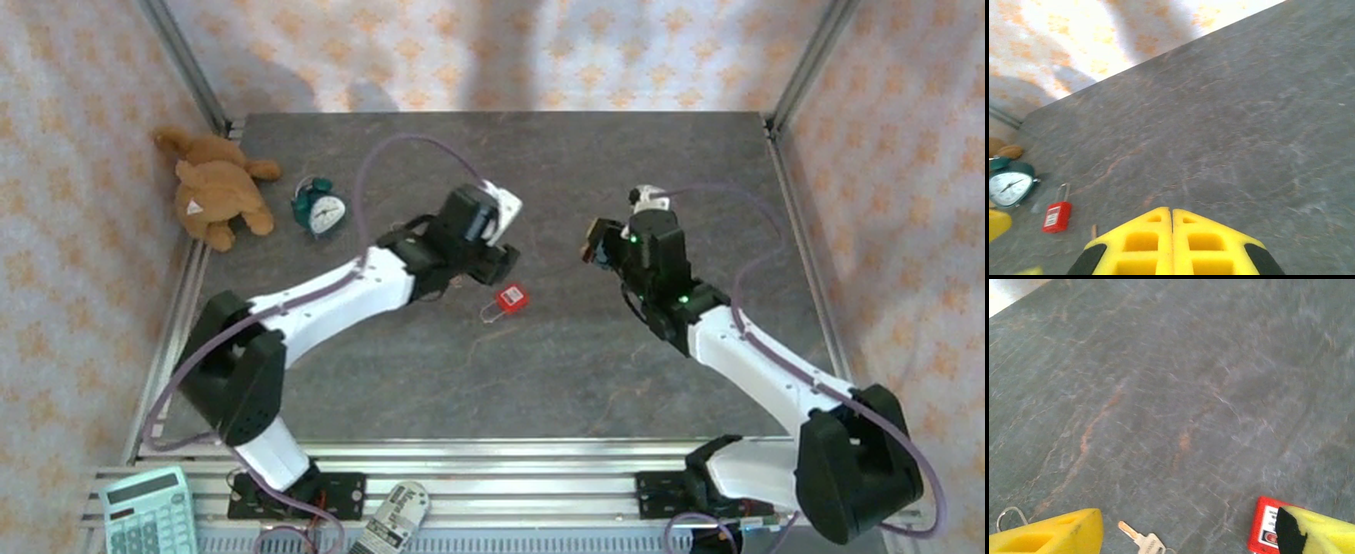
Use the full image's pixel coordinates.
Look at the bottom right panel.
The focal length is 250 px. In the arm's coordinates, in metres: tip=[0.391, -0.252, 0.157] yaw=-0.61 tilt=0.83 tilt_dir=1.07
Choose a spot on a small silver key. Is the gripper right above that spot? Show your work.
Small silver key: at (1147, 546)
Spot straight below the gripper: (1208, 522)
Error right in the picture ≈ -0.056 m
Error up in the picture ≈ -0.021 m
Picture right, in the arm's axes = (cos(yaw), sin(yaw)) = (cos(-0.61), sin(-0.61)) = (0.820, -0.573)
Picture up, in the arm's axes = (-sin(yaw), cos(yaw)) = (0.573, 0.820)
Move = error right · picture right + error up · picture up = -0.056 · (0.820, -0.573) + (-0.021) · (0.573, 0.820) = (-0.058, 0.015) m
Target = tip + move = (0.391, -0.252) + (-0.058, 0.015) = (0.333, -0.237) m
Length of the move = √((-0.058)² + 0.015²) = 0.060 m
Lined up (within 0.02 m)? 0.060 ≥ 0.02, so no
